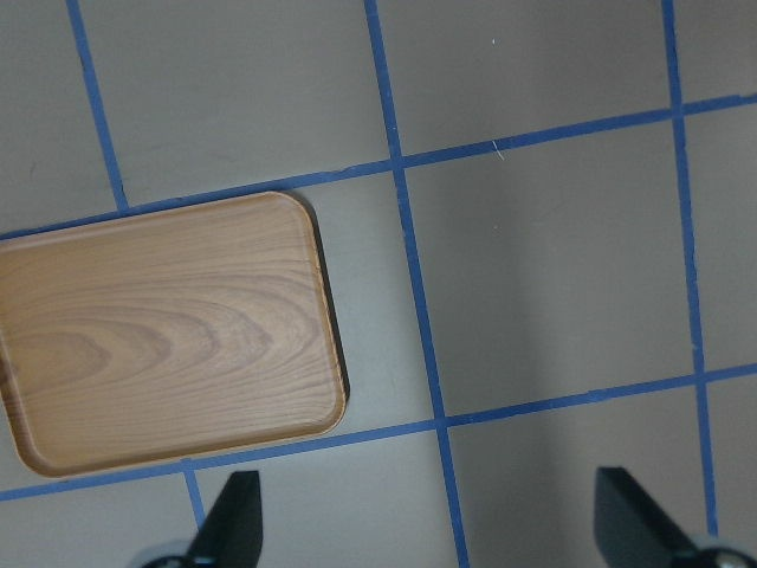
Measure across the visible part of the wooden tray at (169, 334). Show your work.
Actual size ~ 22.2 cm
Edges: (141, 216), (184, 453)
Size in pixels = sqrt((184 - 141)**2 + (453 - 216)**2) = 241 px
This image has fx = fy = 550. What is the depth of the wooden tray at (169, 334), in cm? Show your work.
Depth = focal length * actual size / size in pixels = 550 * 22.2 / 241 = 50.7 cm
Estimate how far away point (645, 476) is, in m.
0.52
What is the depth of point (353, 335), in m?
0.50
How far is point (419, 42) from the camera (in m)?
0.46
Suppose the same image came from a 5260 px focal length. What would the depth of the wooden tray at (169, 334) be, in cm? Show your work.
Depth = focal length * actual size / size in pixels = 5260 * 22.2 / 241 = 484.5 cm
